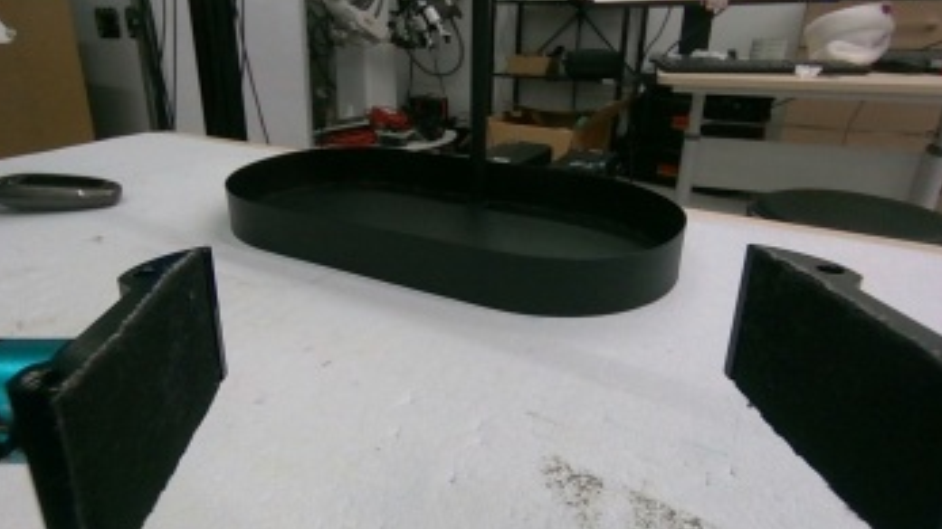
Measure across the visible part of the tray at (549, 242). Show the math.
Actual size ≈ 25.2 cm
Edge pixels: (229, 200), (676, 260)
Size in the image = √((676 − 229)² + (260 − 200)²) = 451 px
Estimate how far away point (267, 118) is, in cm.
254.0
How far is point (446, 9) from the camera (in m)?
3.194
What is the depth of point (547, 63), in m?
3.085
